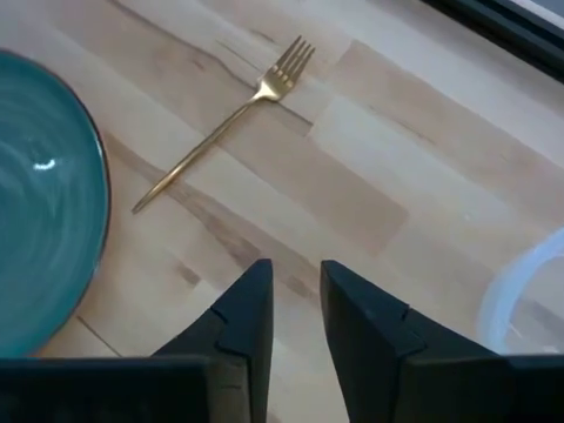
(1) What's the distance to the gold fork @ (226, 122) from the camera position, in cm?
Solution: 29.8
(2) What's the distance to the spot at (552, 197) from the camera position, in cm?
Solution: 27.1
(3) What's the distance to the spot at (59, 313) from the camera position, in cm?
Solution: 28.5
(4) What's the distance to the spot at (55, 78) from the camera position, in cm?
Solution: 29.6
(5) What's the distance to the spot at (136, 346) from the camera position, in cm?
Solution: 28.5
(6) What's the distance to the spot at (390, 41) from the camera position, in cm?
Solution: 29.3
